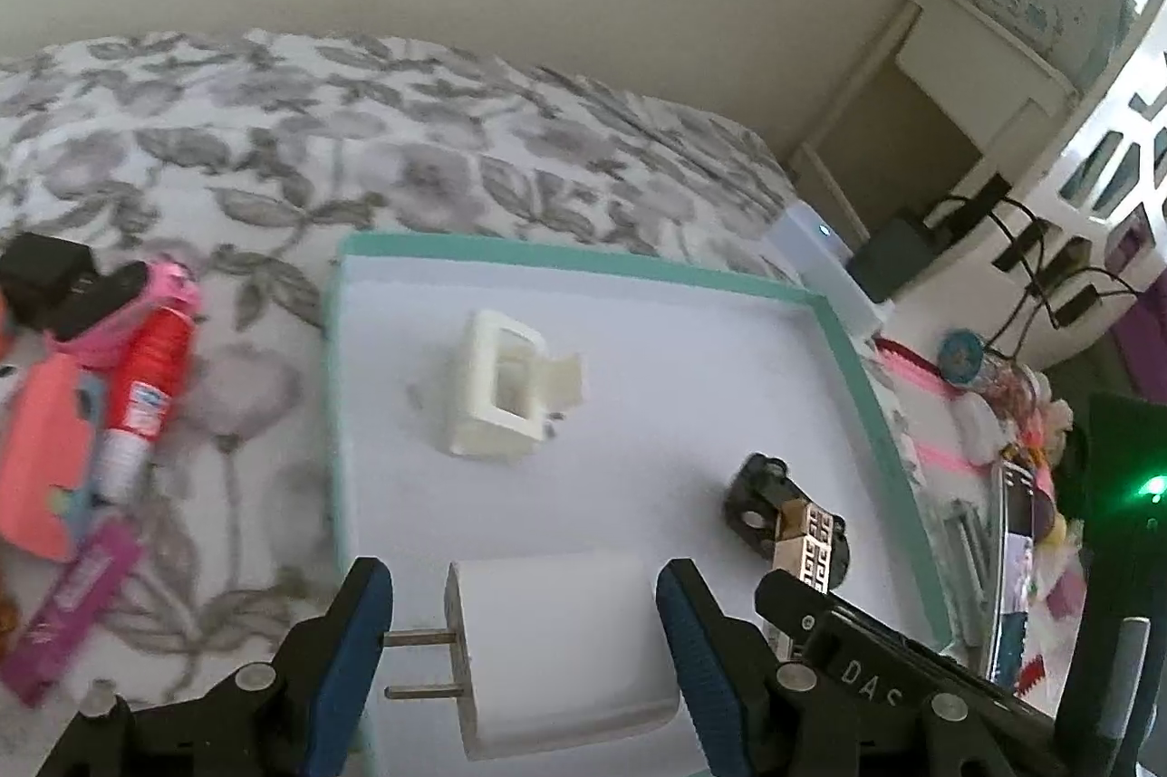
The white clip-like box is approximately 4.6 centimetres in width.
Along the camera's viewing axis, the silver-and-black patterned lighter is 18.8 centimetres out.
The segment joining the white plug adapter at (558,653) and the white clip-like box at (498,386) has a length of 12.1 centimetres.
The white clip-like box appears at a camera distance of 20.3 centimetres.
